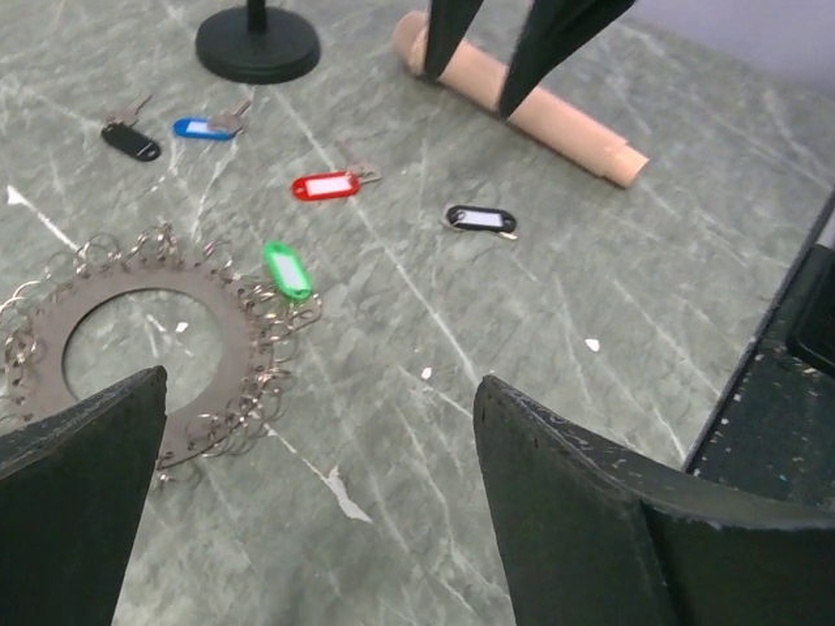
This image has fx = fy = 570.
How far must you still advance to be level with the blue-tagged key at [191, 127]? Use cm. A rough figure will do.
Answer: 30
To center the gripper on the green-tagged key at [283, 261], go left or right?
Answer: left
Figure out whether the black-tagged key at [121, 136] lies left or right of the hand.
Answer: left
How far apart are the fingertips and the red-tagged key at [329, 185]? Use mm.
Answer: 276
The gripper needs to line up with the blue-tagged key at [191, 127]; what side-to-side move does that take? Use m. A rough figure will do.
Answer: left 0.11
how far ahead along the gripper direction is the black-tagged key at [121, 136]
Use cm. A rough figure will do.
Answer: 28
